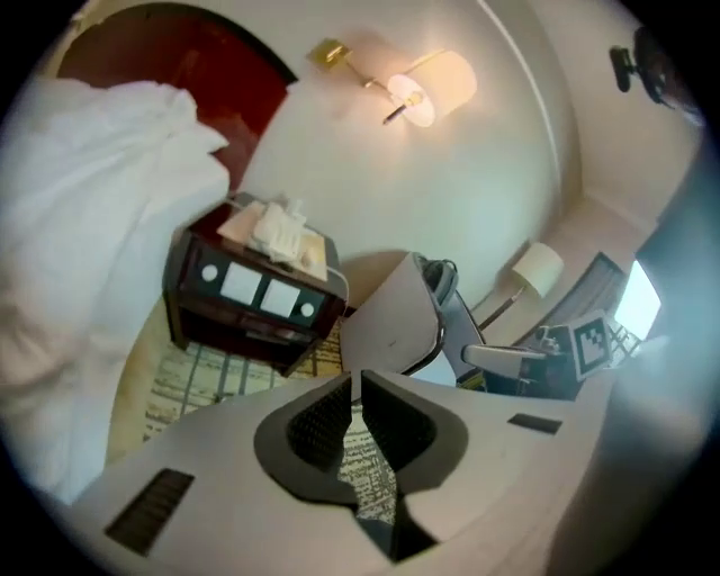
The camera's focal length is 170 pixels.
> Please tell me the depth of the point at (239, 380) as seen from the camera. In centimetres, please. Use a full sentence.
The point at (239, 380) has a depth from the camera of 56.7 centimetres.
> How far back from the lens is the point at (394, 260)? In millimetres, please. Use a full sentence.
The distance between the lens and the point at (394, 260) is 1075 millimetres.
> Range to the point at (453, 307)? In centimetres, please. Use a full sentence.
Relative to the camera, the point at (453, 307) sits at a depth of 116.4 centimetres.
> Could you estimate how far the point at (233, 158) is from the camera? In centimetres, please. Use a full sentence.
Relative to the camera, the point at (233, 158) sits at a depth of 52.4 centimetres.
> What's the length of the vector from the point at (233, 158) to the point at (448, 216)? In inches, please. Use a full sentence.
The distance of the point at (233, 158) from the point at (448, 216) is about 45.8 inches.
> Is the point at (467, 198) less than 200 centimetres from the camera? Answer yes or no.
yes
